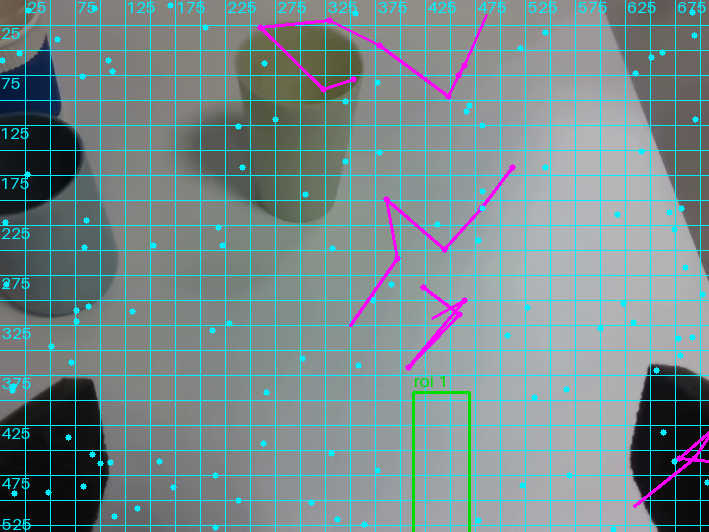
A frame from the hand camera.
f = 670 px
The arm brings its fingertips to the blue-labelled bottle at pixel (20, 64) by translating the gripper 208 millimeters to the left, 32 millimeters up and 334 millimeters forward.
